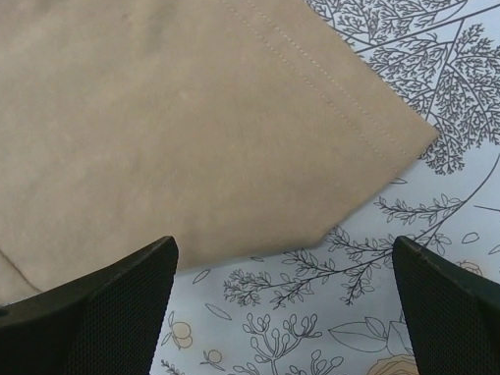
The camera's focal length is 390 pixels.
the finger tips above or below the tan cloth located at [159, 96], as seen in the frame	below
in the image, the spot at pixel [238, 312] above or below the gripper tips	below
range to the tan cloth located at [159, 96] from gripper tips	8.6cm
